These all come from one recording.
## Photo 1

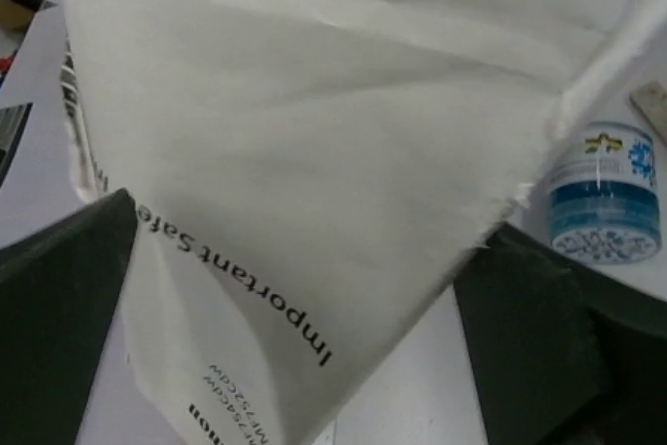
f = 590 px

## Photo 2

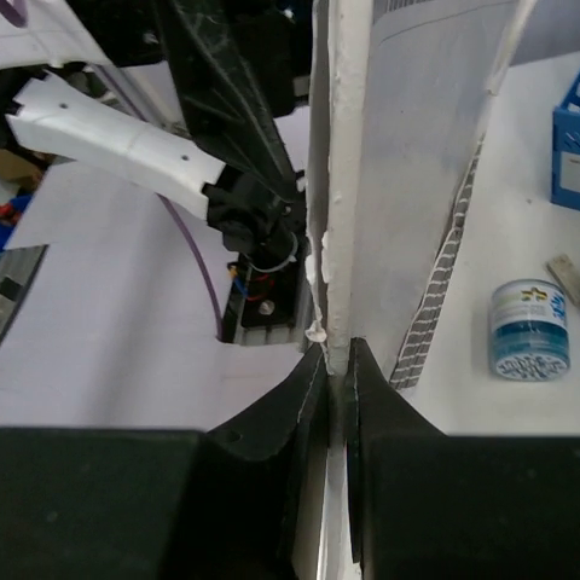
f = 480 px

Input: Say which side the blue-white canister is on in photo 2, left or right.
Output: Right
